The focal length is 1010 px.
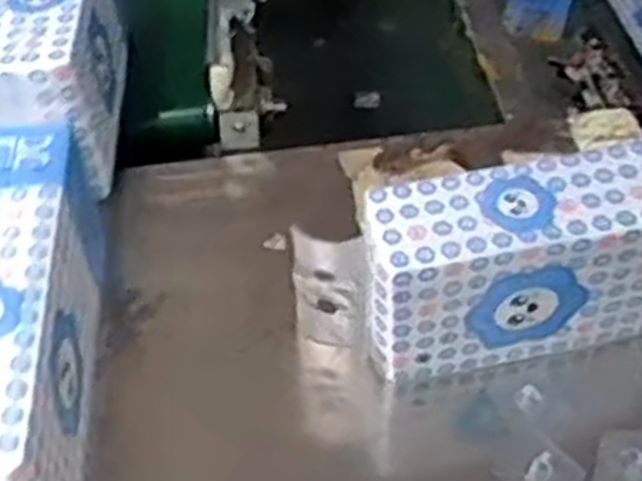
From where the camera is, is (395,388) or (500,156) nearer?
(395,388)

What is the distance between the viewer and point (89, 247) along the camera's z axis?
953 mm

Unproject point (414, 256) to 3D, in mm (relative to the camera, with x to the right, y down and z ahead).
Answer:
(74, 12, 797)

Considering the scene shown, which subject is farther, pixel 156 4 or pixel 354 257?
pixel 156 4

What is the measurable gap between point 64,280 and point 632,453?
19.57 inches

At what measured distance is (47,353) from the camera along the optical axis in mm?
747

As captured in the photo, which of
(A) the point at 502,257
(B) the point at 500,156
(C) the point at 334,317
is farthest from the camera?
(B) the point at 500,156

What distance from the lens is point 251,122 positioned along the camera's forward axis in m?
1.096

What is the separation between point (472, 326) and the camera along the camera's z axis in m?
0.863

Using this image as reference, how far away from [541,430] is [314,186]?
14.42 inches

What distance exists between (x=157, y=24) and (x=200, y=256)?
0.967 m

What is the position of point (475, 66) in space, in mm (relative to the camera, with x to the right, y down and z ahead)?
(431, -484, 2789)

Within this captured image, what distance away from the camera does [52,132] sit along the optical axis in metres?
0.883

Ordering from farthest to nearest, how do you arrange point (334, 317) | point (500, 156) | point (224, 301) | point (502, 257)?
point (500, 156), point (224, 301), point (334, 317), point (502, 257)

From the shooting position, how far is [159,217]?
106.2 cm

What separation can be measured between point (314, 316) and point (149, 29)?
1122 mm

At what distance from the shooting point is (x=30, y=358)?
0.723 m

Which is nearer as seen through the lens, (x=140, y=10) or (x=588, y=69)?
(x=140, y=10)

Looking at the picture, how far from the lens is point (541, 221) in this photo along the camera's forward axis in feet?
2.679

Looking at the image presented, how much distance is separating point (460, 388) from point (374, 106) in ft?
6.776

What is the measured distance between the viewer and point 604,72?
2.570 metres

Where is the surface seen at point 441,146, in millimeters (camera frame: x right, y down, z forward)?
(135, -106, 1126)

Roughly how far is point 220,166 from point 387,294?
36.8 cm
